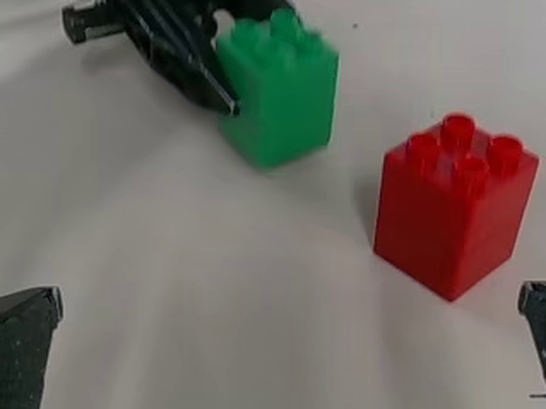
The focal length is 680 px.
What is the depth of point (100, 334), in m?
0.189
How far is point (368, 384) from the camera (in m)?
0.175
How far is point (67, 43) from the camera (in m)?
0.330
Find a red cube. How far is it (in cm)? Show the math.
Location: (454, 206)
Endpoints: (424, 285), (473, 122)
Apparent span = √((473 − 424)² + (285 − 122)²) = 170 px
Real span ≈ 4.9 cm
Depth = focal length × real span / apparent span = 680 × 4.9 / 170 = 19.6 cm
